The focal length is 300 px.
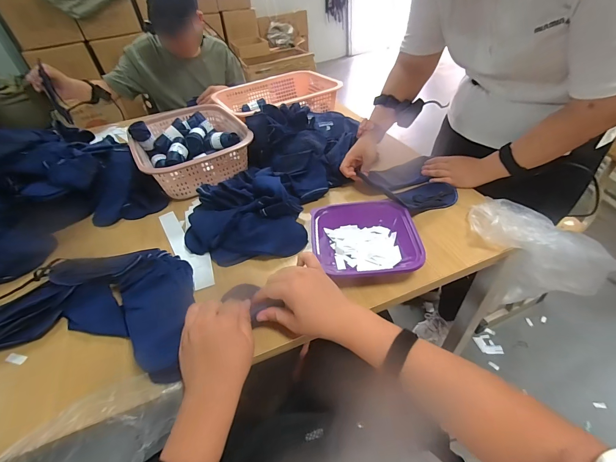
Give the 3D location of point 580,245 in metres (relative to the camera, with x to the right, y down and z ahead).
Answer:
(0.480, 0.025, 0.532)

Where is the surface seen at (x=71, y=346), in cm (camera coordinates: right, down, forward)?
(-40.7, 19.8, 51.9)

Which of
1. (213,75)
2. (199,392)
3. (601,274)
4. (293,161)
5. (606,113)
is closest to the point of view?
(199,392)

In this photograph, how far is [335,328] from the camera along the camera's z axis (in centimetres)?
40.3

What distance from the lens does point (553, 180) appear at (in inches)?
25.37

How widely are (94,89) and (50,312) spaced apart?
1.13 meters

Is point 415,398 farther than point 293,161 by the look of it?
No

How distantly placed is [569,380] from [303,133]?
4.244ft

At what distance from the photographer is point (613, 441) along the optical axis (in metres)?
0.96

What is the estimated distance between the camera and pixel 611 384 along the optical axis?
1.06 m

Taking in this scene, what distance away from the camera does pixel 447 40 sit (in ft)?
2.08

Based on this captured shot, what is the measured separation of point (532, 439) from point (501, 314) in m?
1.12

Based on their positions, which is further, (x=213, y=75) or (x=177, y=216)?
(x=213, y=75)

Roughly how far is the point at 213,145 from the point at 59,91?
0.81 metres

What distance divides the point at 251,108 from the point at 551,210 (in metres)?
1.03

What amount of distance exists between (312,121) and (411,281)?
0.64m

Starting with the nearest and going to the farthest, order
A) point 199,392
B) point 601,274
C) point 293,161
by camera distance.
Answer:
point 199,392 < point 601,274 < point 293,161

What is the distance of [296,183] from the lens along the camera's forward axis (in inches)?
28.47

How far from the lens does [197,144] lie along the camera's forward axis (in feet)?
2.88

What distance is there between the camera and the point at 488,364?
1.16 meters

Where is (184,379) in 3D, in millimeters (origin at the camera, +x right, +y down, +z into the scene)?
(-163, 195, 397)

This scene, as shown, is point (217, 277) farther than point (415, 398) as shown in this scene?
Yes

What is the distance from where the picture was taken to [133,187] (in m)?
0.79
